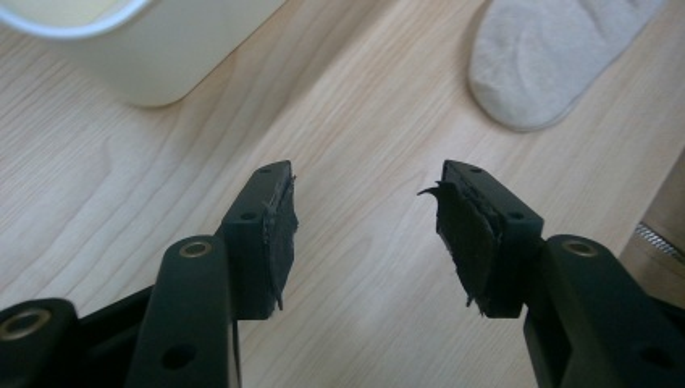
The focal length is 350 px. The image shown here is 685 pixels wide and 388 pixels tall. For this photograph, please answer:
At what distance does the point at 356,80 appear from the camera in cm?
19.5

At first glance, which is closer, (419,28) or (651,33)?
(419,28)

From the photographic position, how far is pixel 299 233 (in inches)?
7.07

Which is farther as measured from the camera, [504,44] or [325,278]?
[504,44]

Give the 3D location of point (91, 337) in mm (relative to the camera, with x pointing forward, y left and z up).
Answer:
(64, 46, -26)

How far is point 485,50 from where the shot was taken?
8.25 inches

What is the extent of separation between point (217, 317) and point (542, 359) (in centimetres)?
6.2

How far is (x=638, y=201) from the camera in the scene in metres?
0.213

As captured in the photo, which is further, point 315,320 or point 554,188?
point 554,188

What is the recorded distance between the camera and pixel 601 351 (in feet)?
0.164

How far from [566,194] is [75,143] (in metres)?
0.267

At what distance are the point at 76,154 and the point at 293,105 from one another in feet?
0.355

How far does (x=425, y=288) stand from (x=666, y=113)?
198 millimetres

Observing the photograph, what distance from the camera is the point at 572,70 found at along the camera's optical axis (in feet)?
0.714

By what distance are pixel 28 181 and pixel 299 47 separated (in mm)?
148

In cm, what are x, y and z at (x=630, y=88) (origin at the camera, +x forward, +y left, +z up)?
(22.3, -18.7, 6.8)

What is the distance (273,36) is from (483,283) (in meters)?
0.168

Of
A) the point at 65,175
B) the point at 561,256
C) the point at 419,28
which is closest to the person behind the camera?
the point at 561,256

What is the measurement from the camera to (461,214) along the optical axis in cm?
9.4

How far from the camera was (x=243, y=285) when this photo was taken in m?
0.080

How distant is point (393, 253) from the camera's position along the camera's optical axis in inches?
7.31

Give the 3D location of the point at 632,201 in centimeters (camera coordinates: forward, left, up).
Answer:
(21.2, -17.9, -0.5)

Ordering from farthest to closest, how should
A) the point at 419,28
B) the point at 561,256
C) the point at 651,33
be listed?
the point at 651,33, the point at 419,28, the point at 561,256
